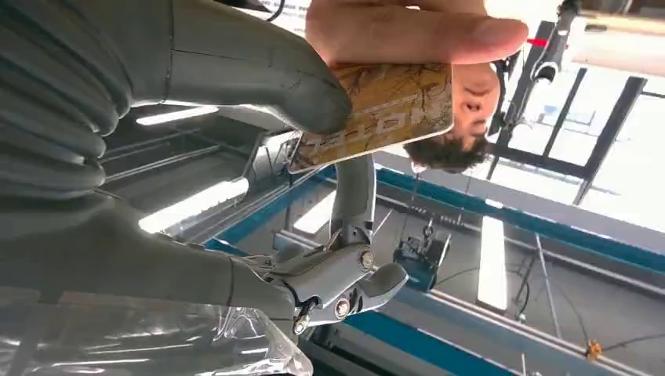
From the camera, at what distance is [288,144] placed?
3028mm

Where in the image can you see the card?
[377,113]
